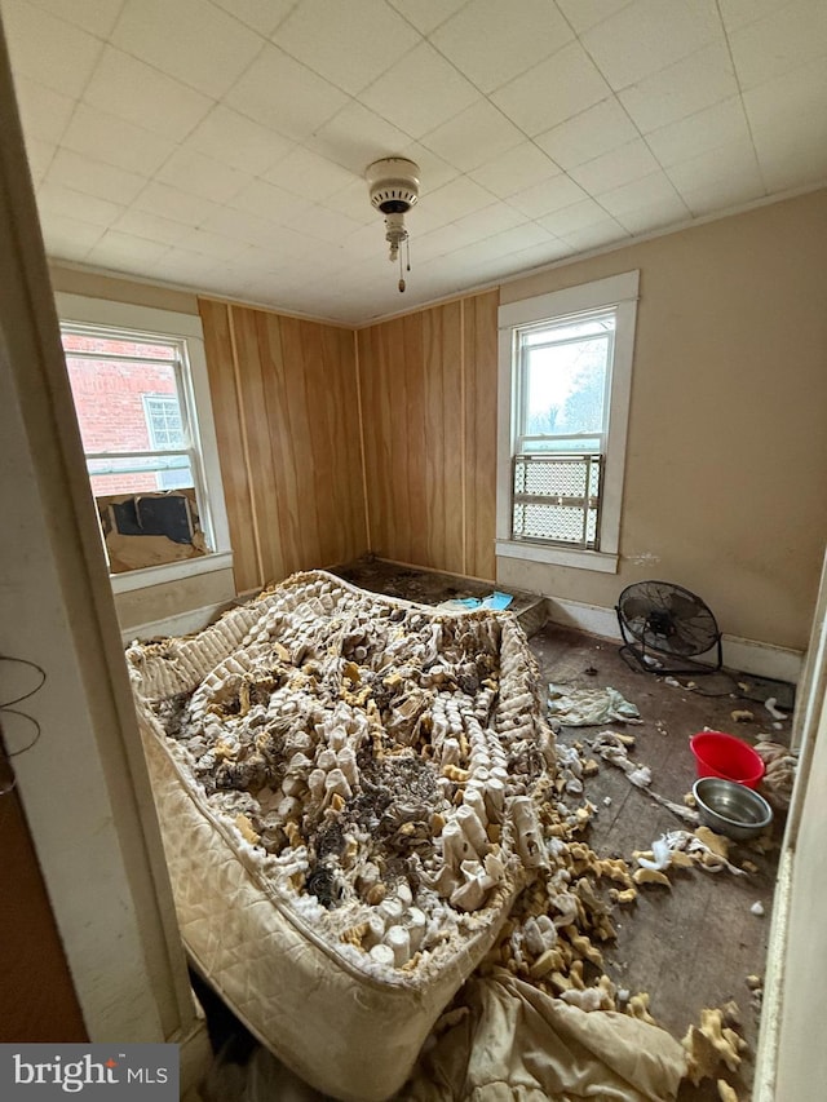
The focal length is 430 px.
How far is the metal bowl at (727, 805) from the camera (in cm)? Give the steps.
Edge pixels: (691, 789), (772, 821)
Real size ≈ 33.1 cm
Apparent size = √((772 − 691)² + (821 − 789)²) = 87 px
Depth = focal length × real size ÷ apparent size = 430 × 33.1 ÷ 87 = 163.6 cm
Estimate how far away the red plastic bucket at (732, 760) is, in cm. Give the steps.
Edge pixels: (690, 750), (764, 766)
Real size ≈ 32.4 cm
Apparent size = √((764 − 690)² + (766 − 750)²) = 76 px
Depth = focal length × real size ÷ apparent size = 430 × 32.4 ÷ 76 = 183.3 cm
